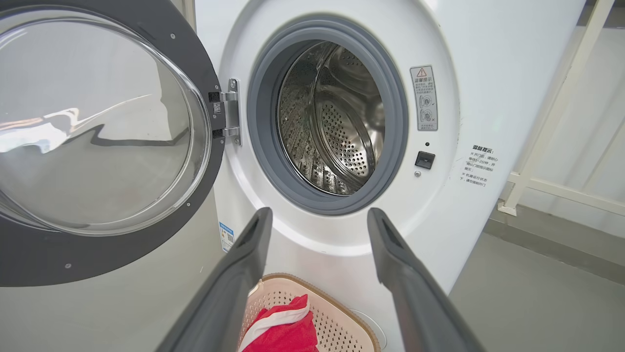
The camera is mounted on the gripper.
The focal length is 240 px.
* **farther one between point (x=502, y=249) and point (x=319, y=325):** Point (x=502, y=249).
* **farther one between point (x=554, y=131) and point (x=500, y=281):** Point (x=554, y=131).
* **farther one between point (x=100, y=301) and point (x=302, y=297):** Point (x=100, y=301).
* **camera range to point (x=203, y=79):** 45 centimeters.
* **straight-line distance point (x=203, y=79) to point (x=319, y=325):** 56 centimeters.
